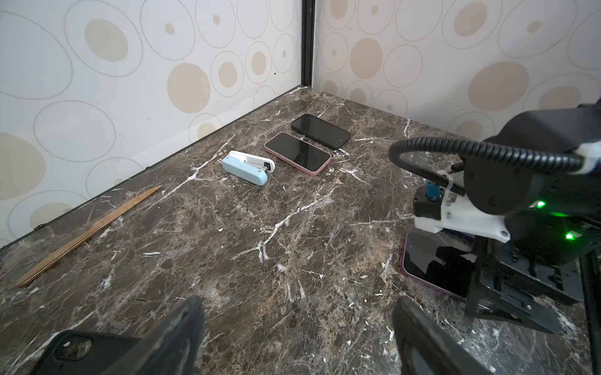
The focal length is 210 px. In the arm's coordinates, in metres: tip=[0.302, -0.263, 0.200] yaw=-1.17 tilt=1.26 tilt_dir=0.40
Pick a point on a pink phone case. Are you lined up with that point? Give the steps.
Pink phone case: pixel (311, 173)
Where the gripper would land if lowered vertically: (299, 373)
Error right in the picture ≈ 0.032 m
Error up in the picture ≈ 0.296 m
Picture right, in the arm's axes = (cos(yaw), sin(yaw)) = (cos(-1.17), sin(-1.17)) = (0.390, -0.921)
Picture up, in the arm's axes = (-sin(yaw), cos(yaw)) = (0.921, 0.390)
Move = error right × picture right + error up × picture up = 0.032 × (0.390, -0.921) + 0.296 × (0.921, 0.390) = (0.285, 0.086) m
Target = tip + move = (0.302, -0.263) + (0.285, 0.086) = (0.587, -0.177) m
Distance to move = √(0.285² + 0.086²) = 0.298 m
Lined up (within 0.02 m)? 0.298 ≥ 0.02, so no
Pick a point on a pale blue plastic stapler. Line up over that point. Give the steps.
Pale blue plastic stapler: pixel (247, 166)
Where the gripper would land if lowered vertically: (299, 373)
Error right in the picture ≈ -0.095 m
Error up in the picture ≈ 0.292 m
Picture right, in the arm's axes = (cos(yaw), sin(yaw)) = (cos(-1.17), sin(-1.17)) = (0.390, -0.921)
Picture up, in the arm's axes = (-sin(yaw), cos(yaw)) = (0.921, 0.390)
Move = error right × picture right + error up × picture up = -0.095 × (0.390, -0.921) + 0.292 × (0.921, 0.390) = (0.232, 0.201) m
Target = tip + move = (0.302, -0.263) + (0.232, 0.201) = (0.534, -0.062) m
Distance to move = √(0.232² + 0.201²) = 0.307 m
Already lined up (within 0.02 m)? 0.307 ≥ 0.02, so no
